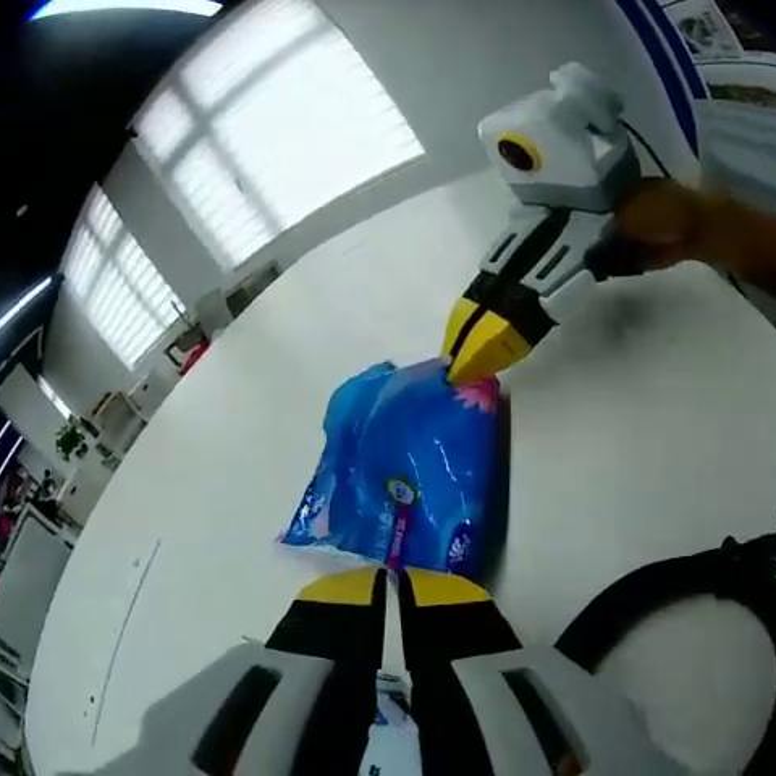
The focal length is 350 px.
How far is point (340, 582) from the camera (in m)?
0.093
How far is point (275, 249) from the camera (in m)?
2.134
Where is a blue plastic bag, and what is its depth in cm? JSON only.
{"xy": [398, 492], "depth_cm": 14.9}
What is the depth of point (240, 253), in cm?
220.7
